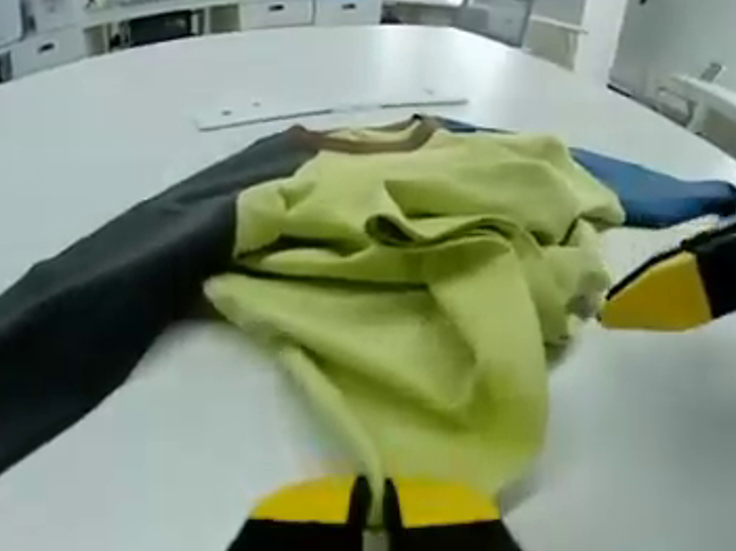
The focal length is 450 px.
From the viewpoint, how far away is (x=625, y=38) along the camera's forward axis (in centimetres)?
387.5

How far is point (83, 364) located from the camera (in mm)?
154

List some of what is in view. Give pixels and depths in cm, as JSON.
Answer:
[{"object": "white table", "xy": [13, 175], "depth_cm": 29.9}, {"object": "garment", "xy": [413, 249], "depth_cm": 18.1}, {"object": "dark grey sleeve", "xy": [13, 354], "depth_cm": 14.2}, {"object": "faint pale strip", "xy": [305, 112], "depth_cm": 40.5}, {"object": "blue sleeve", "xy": [655, 186], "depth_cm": 34.1}]

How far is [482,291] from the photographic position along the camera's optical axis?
0.167 metres

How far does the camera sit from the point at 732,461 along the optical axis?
13.8 cm

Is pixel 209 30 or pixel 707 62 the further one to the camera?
pixel 707 62

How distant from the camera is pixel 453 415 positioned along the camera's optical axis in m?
0.142

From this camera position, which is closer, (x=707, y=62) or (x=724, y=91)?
(x=724, y=91)

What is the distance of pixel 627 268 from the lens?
245 mm

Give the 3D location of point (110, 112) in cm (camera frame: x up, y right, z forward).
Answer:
(18.6, -28.8, 41.4)

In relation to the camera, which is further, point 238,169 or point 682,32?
point 682,32

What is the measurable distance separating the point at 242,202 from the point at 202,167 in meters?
0.128

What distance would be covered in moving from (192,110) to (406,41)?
1.784 feet

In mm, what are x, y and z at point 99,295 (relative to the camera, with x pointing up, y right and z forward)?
(-7, -114, 164)

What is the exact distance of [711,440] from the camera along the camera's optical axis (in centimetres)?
14.7

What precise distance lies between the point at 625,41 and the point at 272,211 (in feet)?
17.701

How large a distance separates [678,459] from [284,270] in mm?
194

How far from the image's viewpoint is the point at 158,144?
341 mm
